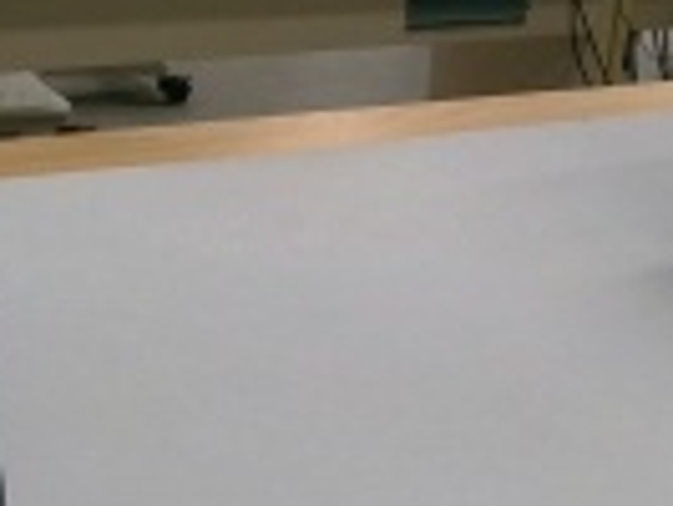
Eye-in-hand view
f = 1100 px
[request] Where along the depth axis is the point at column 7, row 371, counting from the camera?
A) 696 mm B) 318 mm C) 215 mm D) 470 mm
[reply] B
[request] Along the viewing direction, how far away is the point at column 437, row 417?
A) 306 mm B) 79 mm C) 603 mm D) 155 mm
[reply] A
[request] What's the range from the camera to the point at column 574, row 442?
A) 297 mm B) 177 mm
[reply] A
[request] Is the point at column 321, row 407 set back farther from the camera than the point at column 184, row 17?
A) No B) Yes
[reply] A
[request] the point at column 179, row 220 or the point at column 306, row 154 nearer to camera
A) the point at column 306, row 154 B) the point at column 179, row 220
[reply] B
